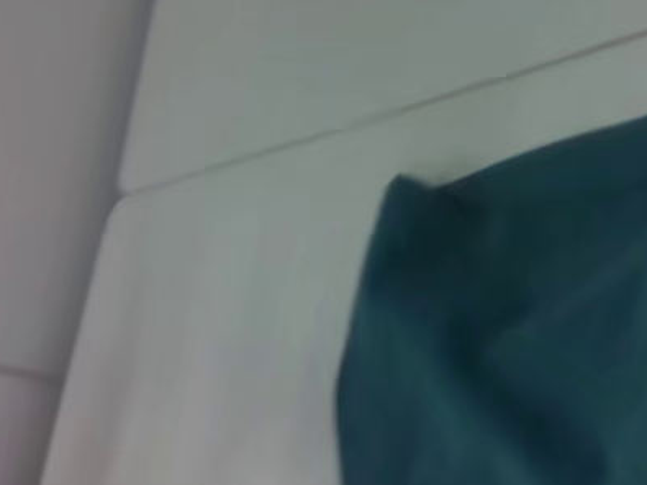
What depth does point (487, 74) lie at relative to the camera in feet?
1.745

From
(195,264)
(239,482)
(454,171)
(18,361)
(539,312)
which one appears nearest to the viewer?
(539,312)

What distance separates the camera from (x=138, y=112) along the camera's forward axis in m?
0.915

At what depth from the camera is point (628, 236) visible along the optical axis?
42.2 cm

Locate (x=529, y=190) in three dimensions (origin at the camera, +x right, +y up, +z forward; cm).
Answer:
(10.1, 2.5, 47.9)

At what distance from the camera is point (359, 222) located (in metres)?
0.589

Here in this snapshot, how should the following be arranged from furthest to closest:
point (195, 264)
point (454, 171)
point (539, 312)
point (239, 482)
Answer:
1. point (195, 264)
2. point (239, 482)
3. point (454, 171)
4. point (539, 312)

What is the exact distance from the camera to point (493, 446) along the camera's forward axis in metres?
0.435

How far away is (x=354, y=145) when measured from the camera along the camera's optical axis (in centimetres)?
61.8

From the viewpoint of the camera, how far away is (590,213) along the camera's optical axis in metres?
0.443

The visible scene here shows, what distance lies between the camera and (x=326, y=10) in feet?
2.272

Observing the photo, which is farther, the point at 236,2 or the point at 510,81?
the point at 236,2

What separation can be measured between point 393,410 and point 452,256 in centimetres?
8.4

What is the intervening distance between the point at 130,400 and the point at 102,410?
0.044 metres

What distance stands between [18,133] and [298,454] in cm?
46.7

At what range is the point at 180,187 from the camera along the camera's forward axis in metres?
0.801

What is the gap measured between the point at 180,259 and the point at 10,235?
0.676 feet

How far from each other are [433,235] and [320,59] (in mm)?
210

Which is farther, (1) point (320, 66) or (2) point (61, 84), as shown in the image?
(2) point (61, 84)

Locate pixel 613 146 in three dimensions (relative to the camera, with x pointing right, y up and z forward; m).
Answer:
(0.132, 0.044, 0.444)

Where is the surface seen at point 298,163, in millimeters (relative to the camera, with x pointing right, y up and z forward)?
(-16, 53, 665)

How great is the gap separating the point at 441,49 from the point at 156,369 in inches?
12.93
